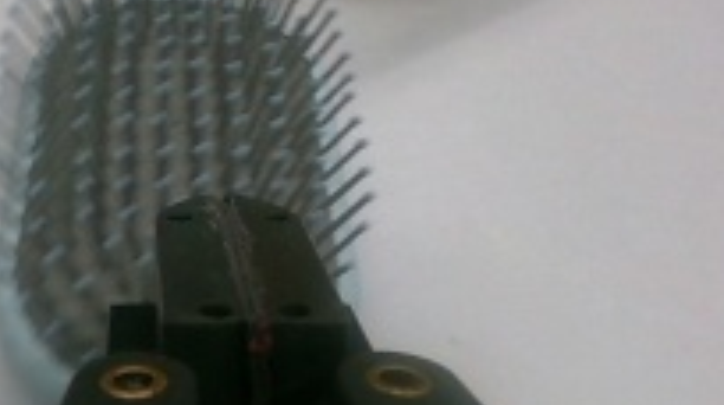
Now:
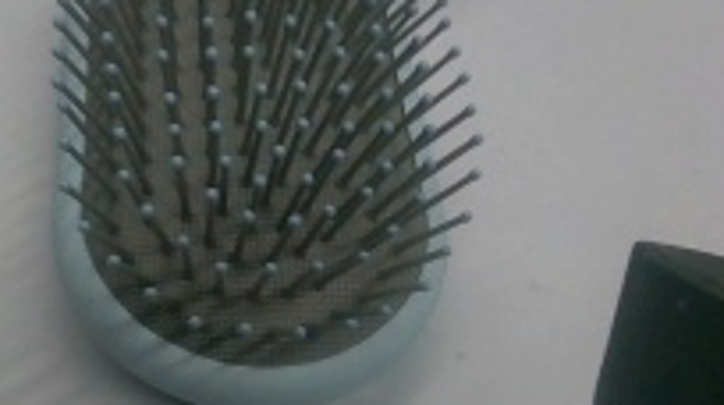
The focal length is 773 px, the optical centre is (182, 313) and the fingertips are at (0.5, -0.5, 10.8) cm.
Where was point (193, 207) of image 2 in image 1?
[126, 280]
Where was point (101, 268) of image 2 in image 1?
[38, 328]
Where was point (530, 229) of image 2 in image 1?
[453, 288]
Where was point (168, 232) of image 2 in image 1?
[103, 303]
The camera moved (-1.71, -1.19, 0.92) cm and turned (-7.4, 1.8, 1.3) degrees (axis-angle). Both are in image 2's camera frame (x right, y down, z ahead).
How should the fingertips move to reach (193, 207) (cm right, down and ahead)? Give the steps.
In image 1: (126, 280)
Lens distortion: small
Corrected for the turn = (126, 280) rotated by (7.4, -1.8, -1.3) degrees = (99, 180)
Parallax in x = 99 - 193 = -94 px
Pixels from centre = 99 - 182 = -83 px
Depth = (focal length · move right - pixels from centre · move ahead) / parallax = (773 · (-1.71) - (-83) · 0.92) / (-94) = (-1321.83 - (-76.36)) / (-94) = -1245.47 / (-94) = 13.2 cm
Right of the camera = (x - centre x) · depth / focal length = (193 - 182) · 13.2 / 773 = 0.2 cm
Down from the camera = (y - centre y) · depth / focal length = (207 - 313) · 13.2 / 773 = -1.8 cm
From the fingertips = (right, down, depth) - fingertips = (0.2, -1.8, 13.2) - (0.5, -0.5, 10.8) = (-0.3, -1.3, 2.4) cm
Between the fingers? no
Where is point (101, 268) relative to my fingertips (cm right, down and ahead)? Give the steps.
In image 1: (38, 328)
Lens distortion: small
Corrected for the turn = (38, 328) rotated by (7.4, -1.8, -1.3) degrees = (11, 231)
Parallax in x = 11 - 101 = -90 px
Pixels from centre = 11 - 182 = -171 px
Depth = (focal length · move right - pixels from centre · move ahead) / parallax = (773 · (-1.71) - (-171) · 0.92) / (-90) = (-1321.83 - (-157.32)) / (-90) = -1164.51 / (-90) = 12.9 cm
Right of the camera = (x - centre x) · depth / focal length = (101 - 182) · 12.9 / 773 = -1.4 cm
Down from the camera = (y - centre y) · depth / focal length = (268 - 313) · 12.9 / 773 = -0.8 cm
From the fingertips = (right, down, depth) - fingertips = (-1.4, -0.8, 12.9) - (0.5, -0.5, 10.8) = (-1.9, -0.3, 2.1) cm
Between the fingers? no
